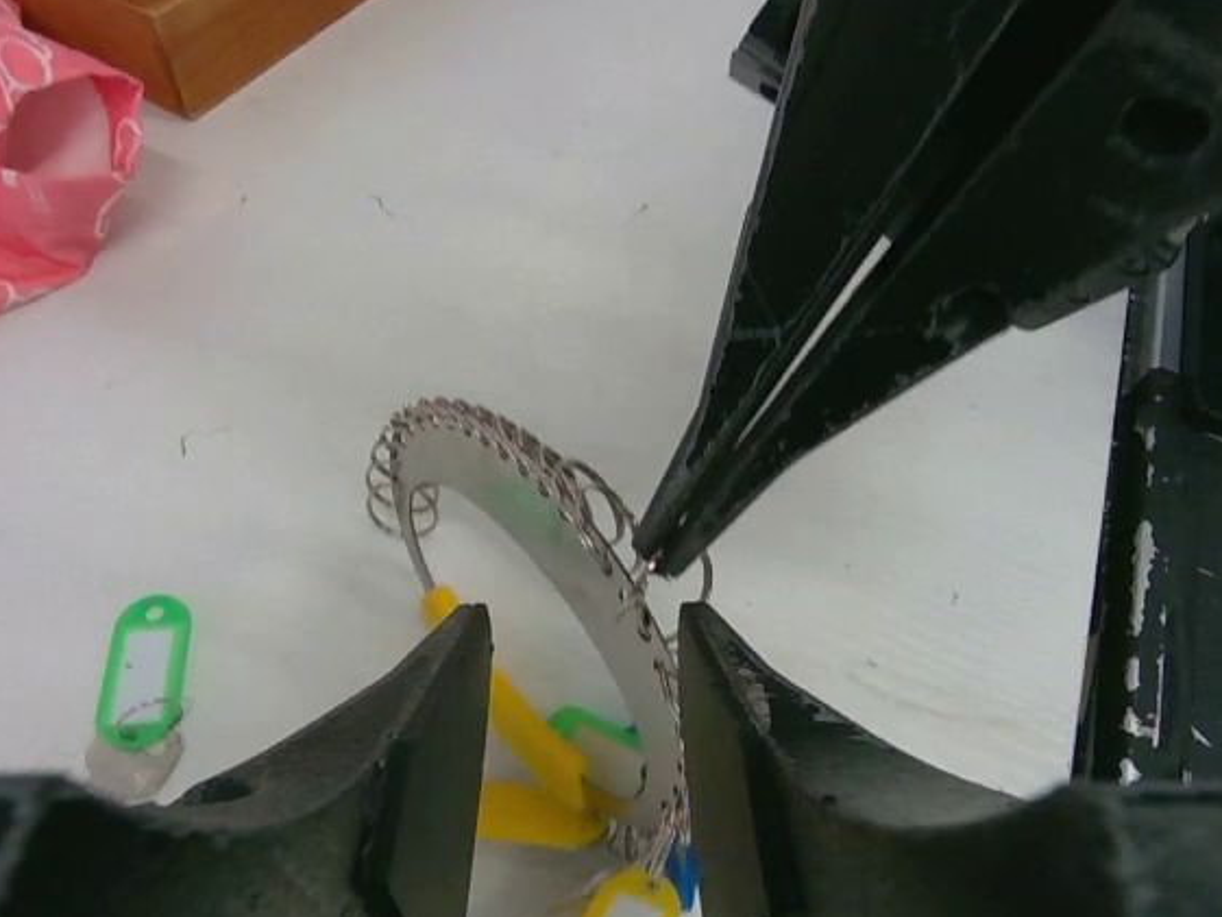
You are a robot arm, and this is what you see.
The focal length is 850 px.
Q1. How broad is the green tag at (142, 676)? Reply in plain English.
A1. About 2.3 centimetres.

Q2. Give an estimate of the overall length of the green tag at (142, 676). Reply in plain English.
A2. Around 4.8 centimetres long.

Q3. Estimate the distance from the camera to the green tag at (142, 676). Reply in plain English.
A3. 24.8 centimetres, roughly.

